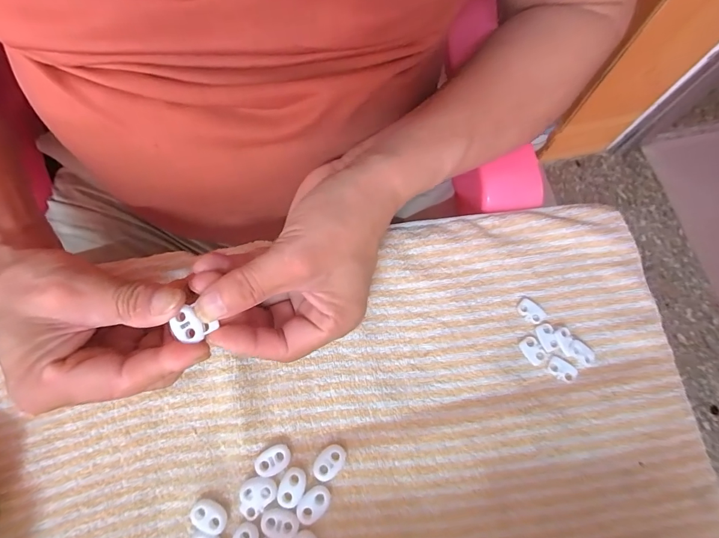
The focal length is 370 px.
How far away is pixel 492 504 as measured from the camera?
224 millimetres

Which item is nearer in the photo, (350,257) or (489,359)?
(350,257)

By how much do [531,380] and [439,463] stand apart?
81 millimetres

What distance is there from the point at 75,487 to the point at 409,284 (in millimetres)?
247

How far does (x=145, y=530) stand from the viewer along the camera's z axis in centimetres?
22.2

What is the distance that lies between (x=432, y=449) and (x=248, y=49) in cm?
25.9

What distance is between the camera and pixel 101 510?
225 millimetres

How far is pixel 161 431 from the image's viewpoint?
9.38 inches

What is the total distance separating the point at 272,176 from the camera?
0.25 m

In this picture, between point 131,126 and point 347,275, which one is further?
point 131,126

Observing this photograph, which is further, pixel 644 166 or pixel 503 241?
pixel 644 166

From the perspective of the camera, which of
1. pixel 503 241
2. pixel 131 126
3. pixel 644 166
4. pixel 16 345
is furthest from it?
pixel 644 166

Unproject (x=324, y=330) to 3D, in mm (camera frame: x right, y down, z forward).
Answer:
(-20, 35, 211)

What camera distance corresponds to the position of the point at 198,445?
233 mm

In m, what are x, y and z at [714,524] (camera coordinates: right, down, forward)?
(0.211, 0.152, 0.219)

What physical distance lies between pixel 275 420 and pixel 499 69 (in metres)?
0.27

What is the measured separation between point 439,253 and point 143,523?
255mm

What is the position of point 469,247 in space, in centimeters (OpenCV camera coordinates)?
(8.0, -1.6, 26.9)

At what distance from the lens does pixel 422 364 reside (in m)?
0.25

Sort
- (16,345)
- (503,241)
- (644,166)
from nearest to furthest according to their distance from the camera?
(16,345) → (503,241) → (644,166)

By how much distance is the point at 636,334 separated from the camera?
25.2 centimetres

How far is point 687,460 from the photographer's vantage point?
0.23 m

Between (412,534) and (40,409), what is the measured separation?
21.1 centimetres
